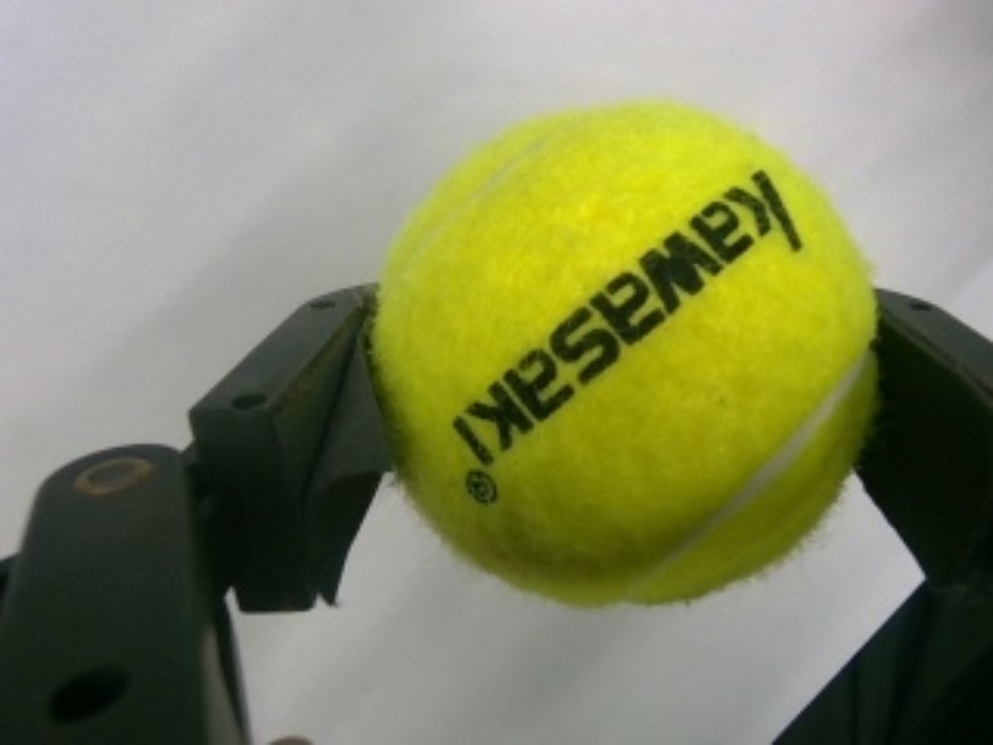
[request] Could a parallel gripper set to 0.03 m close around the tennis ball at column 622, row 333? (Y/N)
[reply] N
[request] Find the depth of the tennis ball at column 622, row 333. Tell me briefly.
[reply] Roughly 0.072 m.
